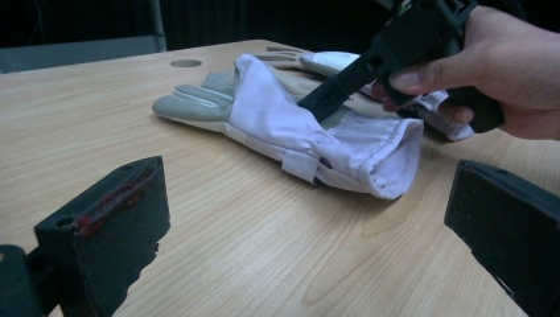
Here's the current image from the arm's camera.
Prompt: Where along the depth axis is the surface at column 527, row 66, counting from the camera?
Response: 16.9 centimeters

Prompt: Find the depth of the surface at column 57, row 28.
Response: 80.5 centimeters

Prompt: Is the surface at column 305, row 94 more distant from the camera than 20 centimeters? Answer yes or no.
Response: yes

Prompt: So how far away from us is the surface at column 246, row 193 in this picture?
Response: 20.2 centimeters

